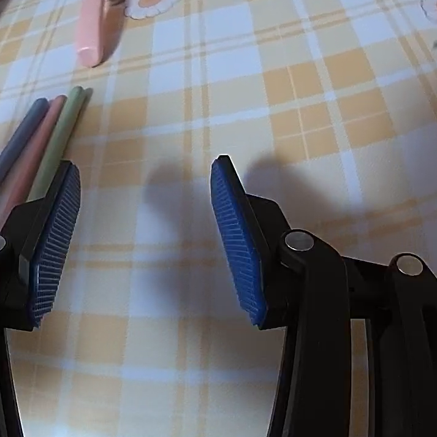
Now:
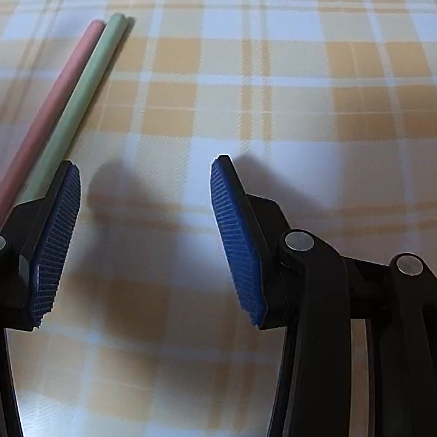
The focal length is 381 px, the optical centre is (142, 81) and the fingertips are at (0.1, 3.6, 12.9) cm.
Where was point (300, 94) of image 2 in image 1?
[238, 129]
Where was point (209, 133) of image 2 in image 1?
[155, 179]
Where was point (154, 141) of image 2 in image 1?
[109, 193]
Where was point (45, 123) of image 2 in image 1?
[22, 187]
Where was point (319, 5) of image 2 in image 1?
[257, 38]
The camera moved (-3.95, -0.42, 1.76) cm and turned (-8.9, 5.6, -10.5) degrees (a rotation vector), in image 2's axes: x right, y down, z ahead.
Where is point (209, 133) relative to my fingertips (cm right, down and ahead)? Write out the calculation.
Same point in image 1: (155, 179)
Lens distortion: small
Without the rotation = (155, 179) rotated by (8.9, -5.6, 10.5) degrees = (106, 116)
Parallax in x = 106 - 209 = -103 px
Pixels from centre = 106 - 142 = -36 px
Depth = (focal length · move right - pixels from centre · move ahead) / parallax = (381 · (-3.95) - (-36) · 1.76) / (-103) = (-1504.95 - (-63.36)) / (-103) = -1441.59 / (-103) = 14.0 cm
Right of the camera = (x - centre x) · depth / focal length = (209 - 142) · 14.0 / 381 = 2.5 cm
Down from the camera = (y - centre y) · depth / focal length = (133 - 81) · 14.0 / 381 = 1.9 cm
Offset = (right, down, depth) - fingertips = (2.5, 1.9, 14.0) - (0.1, 3.6, 12.9) = (2.4, -1.7, 1.1) cm
Between the fingers? maybe
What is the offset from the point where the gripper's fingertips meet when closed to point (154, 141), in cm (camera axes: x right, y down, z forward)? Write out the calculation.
Same point in image 1: (109, 193)
Lens distortion: small
Without the rotation = (109, 193) rotated by (8.9, -5.6, 10.5) degrees = (58, 121)
Parallax in x = 58 - 154 = -96 px
Pixels from centre = 58 - 142 = -84 px
Depth = (focal length · move right - pixels from centre · move ahead) / parallax = (381 · (-3.95) - (-84) · 1.76) / (-96) = (-1504.95 - (-147.84)) / (-96) = -1357.11 / (-96) = 14.1 cm
Right of the camera = (x - centre x) · depth / focal length = (154 - 142) · 14.1 / 381 = 0.4 cm
Down from the camera = (y - centre y) · depth / focal length = (141 - 81) · 14.1 / 381 = 2.2 cm
Offset = (right, down, depth) - fingertips = (0.4, 2.2, 14.1) - (0.1, 3.6, 12.9) = (0.3, -1.4, 1.2) cm
Between the fingers? no
